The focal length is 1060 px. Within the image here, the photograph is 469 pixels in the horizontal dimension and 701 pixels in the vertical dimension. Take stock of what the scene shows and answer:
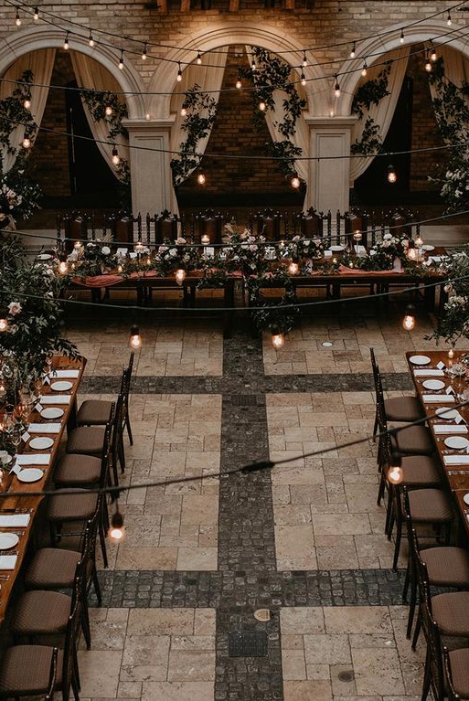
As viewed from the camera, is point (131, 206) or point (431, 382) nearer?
point (431, 382)

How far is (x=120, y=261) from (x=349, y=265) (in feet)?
9.31

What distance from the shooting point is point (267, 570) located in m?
8.74

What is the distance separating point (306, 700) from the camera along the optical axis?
7350mm

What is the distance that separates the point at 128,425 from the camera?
34.9 ft

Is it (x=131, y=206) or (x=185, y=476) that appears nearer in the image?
(x=185, y=476)

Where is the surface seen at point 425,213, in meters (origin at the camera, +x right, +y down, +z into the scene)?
(3.14, -2.26, 17.35)

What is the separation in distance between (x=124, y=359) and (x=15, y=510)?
473cm

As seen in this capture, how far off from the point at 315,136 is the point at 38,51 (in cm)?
408

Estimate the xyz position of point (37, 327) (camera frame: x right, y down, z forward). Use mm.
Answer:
(-1690, -196, 9038)

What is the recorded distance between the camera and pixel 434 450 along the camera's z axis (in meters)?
9.52

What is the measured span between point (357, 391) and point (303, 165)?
14.9ft

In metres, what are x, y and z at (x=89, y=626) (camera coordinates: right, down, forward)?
(-1.07, 2.03, 7.91)

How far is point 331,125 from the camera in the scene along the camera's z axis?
14365 millimetres

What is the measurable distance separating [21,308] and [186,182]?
996cm

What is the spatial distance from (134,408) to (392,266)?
3844 mm

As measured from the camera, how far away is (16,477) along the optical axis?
853cm

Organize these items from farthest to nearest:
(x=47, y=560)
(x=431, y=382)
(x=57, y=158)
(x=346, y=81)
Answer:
(x=57, y=158) > (x=346, y=81) > (x=431, y=382) > (x=47, y=560)

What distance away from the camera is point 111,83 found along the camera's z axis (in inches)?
592

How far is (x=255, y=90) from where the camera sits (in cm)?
1533

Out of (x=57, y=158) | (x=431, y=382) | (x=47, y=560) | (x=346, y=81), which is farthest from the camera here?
(x=57, y=158)

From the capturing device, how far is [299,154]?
15.0 meters

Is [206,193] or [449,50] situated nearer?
[449,50]
